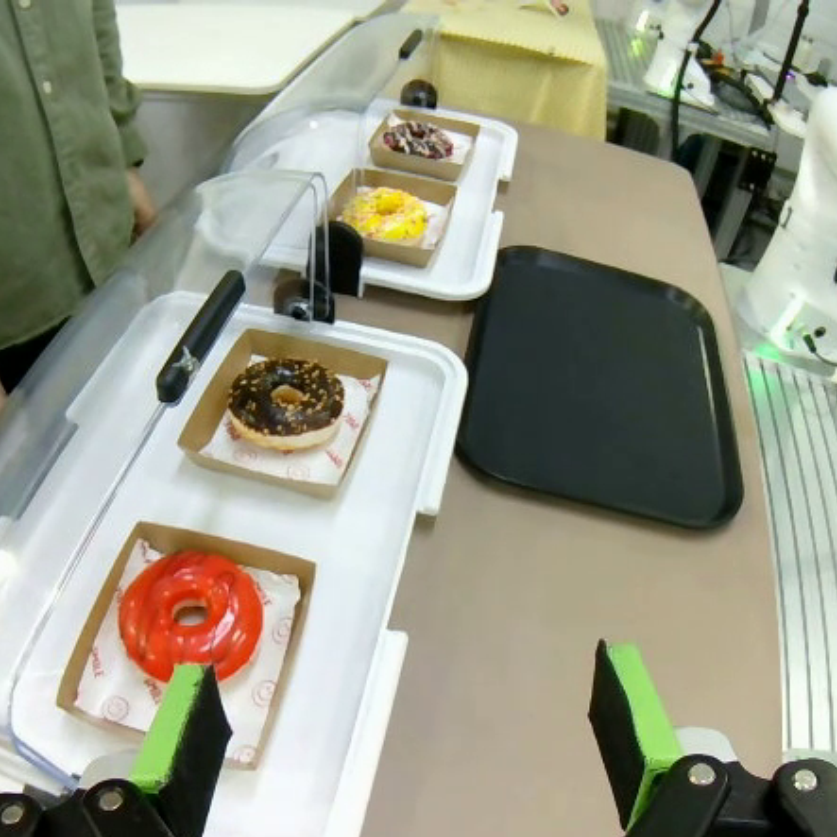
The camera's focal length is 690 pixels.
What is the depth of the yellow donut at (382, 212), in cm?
75.5
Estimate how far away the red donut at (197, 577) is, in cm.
44.2
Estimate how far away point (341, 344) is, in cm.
59.7
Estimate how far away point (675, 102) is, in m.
1.540
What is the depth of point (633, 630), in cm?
46.4
